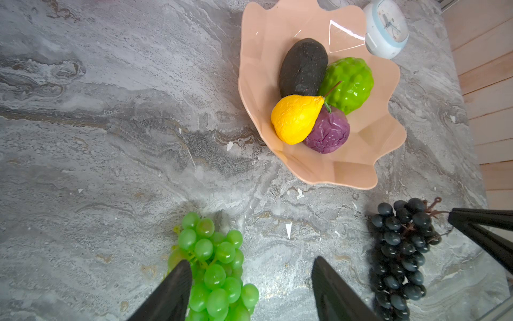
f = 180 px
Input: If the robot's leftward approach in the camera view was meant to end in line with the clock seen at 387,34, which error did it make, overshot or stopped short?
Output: Overshot
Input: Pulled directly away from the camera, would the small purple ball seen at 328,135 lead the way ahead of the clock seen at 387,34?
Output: No
